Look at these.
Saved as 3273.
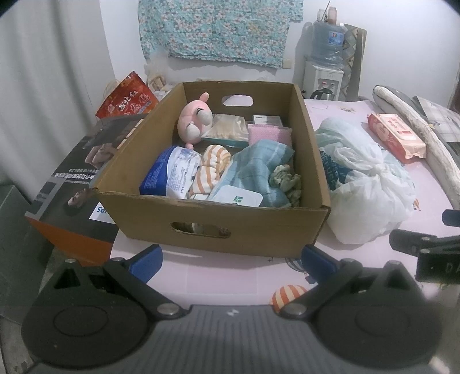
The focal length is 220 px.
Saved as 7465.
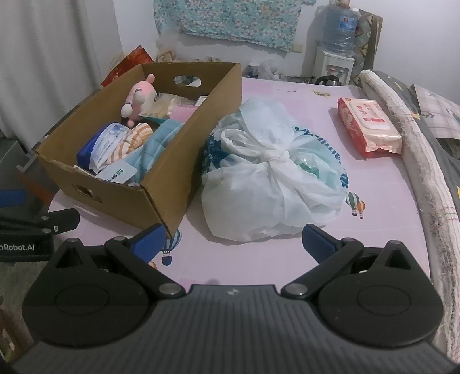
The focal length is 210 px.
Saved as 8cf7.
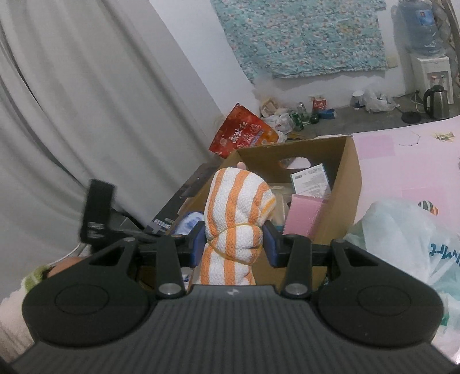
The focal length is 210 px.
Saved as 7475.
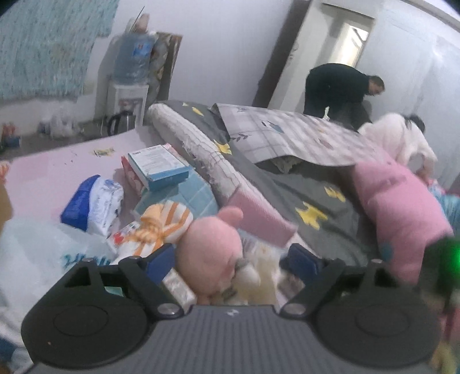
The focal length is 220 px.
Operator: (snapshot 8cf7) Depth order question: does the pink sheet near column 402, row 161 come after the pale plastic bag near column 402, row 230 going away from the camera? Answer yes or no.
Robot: Yes
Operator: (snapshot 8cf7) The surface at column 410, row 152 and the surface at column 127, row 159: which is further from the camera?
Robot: surface at column 127, row 159
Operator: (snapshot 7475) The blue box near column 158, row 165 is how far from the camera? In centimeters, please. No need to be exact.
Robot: 31
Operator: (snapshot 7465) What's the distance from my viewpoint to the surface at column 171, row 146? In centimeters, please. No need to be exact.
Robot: 23
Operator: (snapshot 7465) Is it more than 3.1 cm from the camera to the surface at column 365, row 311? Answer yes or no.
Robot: Yes
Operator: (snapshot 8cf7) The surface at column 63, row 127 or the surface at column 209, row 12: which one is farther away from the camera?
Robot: surface at column 209, row 12
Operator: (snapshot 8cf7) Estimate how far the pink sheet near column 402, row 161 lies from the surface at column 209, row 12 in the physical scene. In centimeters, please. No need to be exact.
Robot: 189
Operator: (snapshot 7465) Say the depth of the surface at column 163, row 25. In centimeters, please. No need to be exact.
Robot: 141
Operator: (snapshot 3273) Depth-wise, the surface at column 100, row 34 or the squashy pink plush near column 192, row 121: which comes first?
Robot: squashy pink plush near column 192, row 121
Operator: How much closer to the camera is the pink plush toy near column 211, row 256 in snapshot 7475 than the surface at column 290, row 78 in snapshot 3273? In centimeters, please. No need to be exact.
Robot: 148
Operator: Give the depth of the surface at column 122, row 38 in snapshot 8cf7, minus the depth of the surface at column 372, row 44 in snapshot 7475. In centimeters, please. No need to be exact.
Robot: -41
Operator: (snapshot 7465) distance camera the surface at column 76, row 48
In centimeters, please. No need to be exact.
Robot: 101
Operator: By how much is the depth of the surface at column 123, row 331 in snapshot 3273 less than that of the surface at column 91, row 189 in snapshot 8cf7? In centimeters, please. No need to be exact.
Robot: 16
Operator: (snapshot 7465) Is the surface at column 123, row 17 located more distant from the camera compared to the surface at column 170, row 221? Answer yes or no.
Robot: Yes
